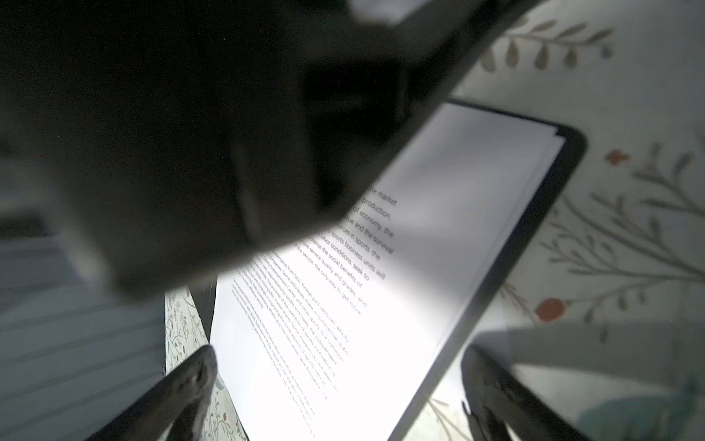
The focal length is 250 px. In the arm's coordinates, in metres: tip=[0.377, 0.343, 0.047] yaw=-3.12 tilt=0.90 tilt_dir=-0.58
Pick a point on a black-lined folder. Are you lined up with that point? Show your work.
Black-lined folder: at (346, 317)
Going straight down, the gripper lands at: (389, 326)
Gap right in the image ≈ -0.029 m
Gap up in the image ≈ -0.003 m
Image right, in the arm's axes = (cos(yaw), sin(yaw)) = (cos(-3.12), sin(-3.12)) = (-1.000, -0.022)
Image up, in the arm's axes = (-sin(yaw), cos(yaw)) = (0.022, -1.000)
Move = gap right * image right + gap up * image up = -0.029 * (-1.000, -0.022) + (-0.003) * (0.022, -1.000) = (0.029, 0.004) m
Target = tip + move = (0.377, 0.343) + (0.029, 0.004) = (0.406, 0.347) m
Distance to move = sqrt(0.029^2 + 0.004^2) = 0.029 m
Lined up (within 0.02 m)? 0.029 >= 0.02, so no
